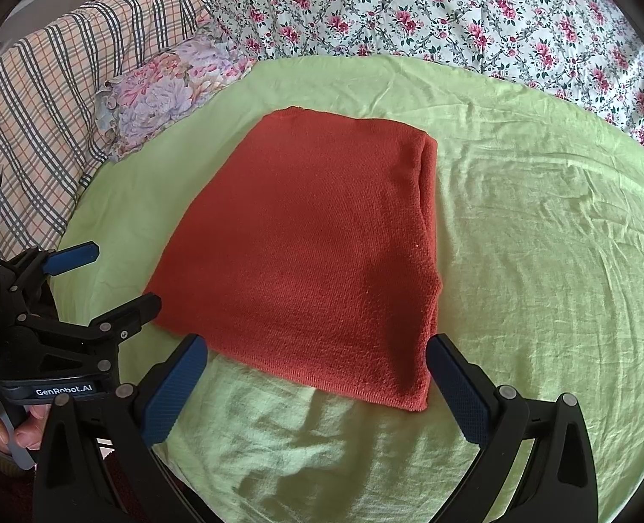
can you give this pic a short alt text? a folded red cloth lies on a light green sheet in front of black and blue robot grippers.
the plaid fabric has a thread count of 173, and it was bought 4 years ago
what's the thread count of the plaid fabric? 173
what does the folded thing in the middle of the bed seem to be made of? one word fabric
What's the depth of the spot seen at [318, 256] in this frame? approximately 18.8 cm
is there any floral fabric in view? yes, near the top
